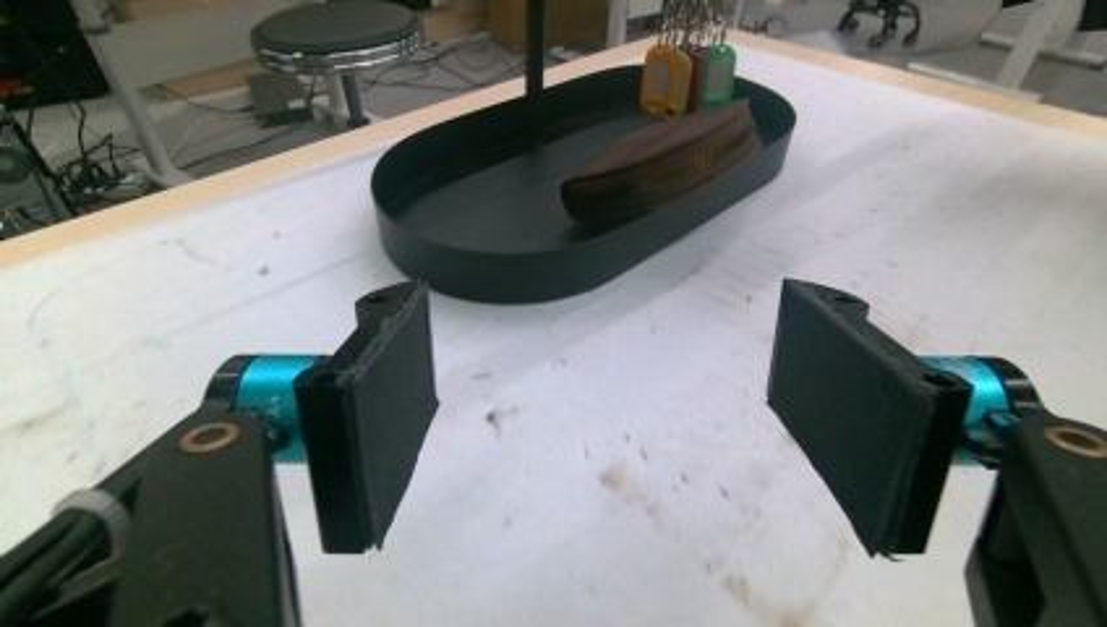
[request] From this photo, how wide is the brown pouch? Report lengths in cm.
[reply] 3.9 cm
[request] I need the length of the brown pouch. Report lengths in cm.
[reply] 11.1 cm
